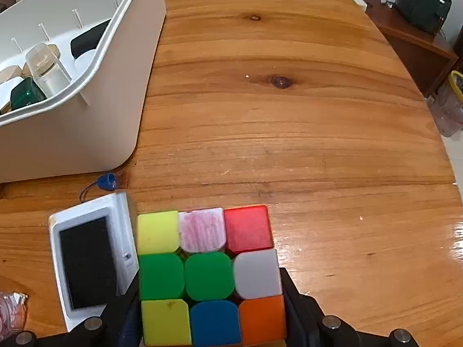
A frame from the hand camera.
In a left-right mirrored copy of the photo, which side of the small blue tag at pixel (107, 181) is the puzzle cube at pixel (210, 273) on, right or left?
Left.
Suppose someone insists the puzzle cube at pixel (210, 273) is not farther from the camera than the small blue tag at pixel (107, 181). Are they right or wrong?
Right.
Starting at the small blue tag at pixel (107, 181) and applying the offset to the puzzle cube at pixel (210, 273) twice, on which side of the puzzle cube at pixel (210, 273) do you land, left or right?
Right.
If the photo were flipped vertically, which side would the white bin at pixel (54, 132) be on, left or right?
Left.
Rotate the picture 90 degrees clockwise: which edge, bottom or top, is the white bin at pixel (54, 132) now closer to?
Top.
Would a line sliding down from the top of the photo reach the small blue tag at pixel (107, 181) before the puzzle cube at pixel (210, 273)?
Yes.
